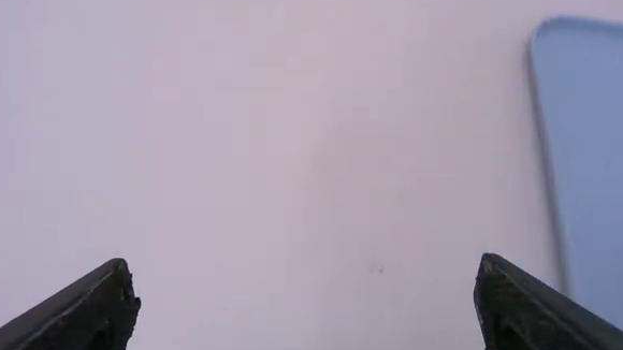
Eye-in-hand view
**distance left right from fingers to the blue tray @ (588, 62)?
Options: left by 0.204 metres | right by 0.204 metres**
right by 0.204 metres

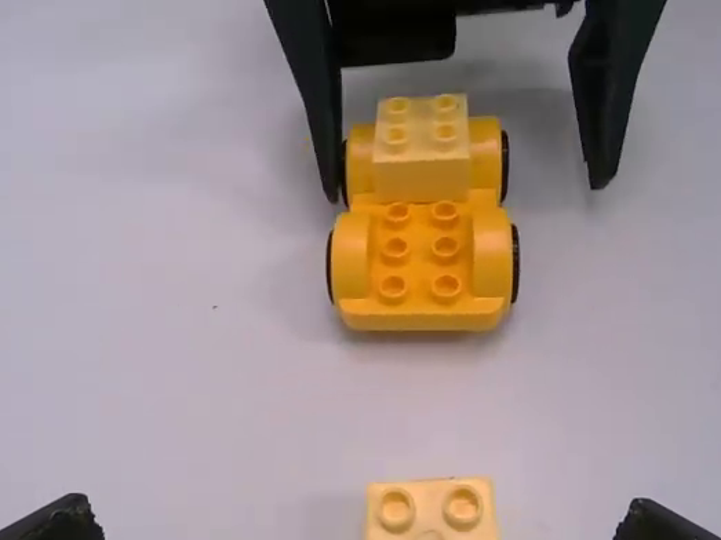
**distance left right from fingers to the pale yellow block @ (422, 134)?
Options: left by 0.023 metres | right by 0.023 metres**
right by 0.023 metres

